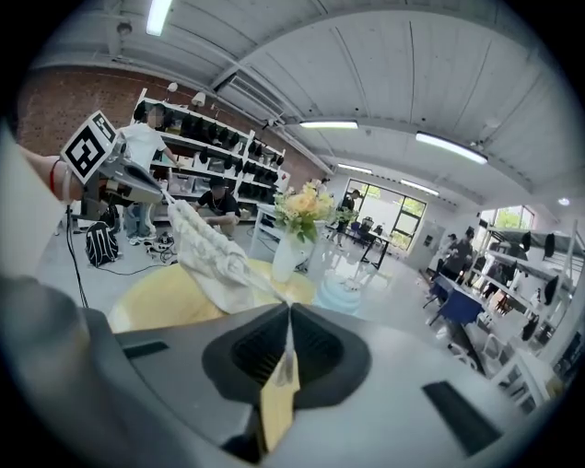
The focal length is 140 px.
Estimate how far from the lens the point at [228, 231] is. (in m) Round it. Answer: It's roughly 1.94 meters from the lens.
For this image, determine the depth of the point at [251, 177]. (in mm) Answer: Around 2873 millimeters.
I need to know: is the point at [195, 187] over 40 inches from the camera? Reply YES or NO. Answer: YES
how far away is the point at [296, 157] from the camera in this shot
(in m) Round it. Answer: Around 4.38 meters.
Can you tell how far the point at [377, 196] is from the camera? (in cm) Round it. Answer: 483 centimeters.
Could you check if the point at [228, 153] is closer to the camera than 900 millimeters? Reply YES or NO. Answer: NO
